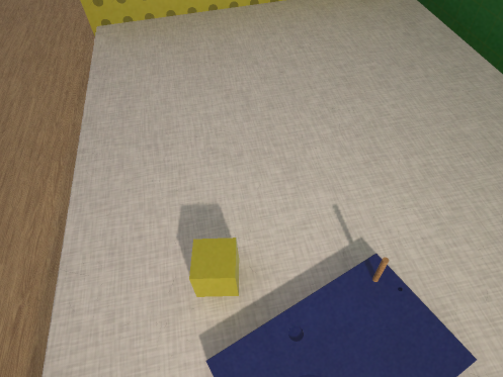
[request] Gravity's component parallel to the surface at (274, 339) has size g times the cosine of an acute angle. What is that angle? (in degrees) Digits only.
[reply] 90
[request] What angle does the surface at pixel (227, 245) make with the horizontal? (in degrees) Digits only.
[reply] 0
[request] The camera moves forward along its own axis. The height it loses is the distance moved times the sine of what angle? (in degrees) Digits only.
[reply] 51
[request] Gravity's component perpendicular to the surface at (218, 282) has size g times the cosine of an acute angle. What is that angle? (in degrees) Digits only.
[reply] 88
